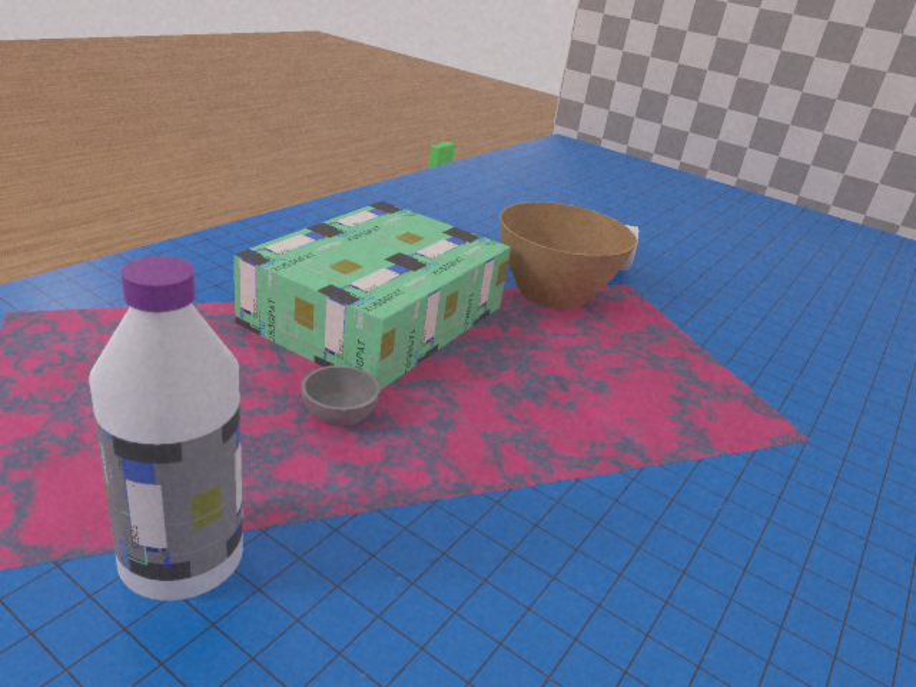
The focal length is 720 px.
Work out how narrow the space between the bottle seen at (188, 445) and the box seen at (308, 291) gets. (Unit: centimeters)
approximately 16.6 cm
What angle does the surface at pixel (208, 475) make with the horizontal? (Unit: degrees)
approximately 90 degrees
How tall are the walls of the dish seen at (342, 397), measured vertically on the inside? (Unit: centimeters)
approximately 1.9 cm
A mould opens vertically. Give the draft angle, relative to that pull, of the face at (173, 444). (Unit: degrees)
approximately 1 degree
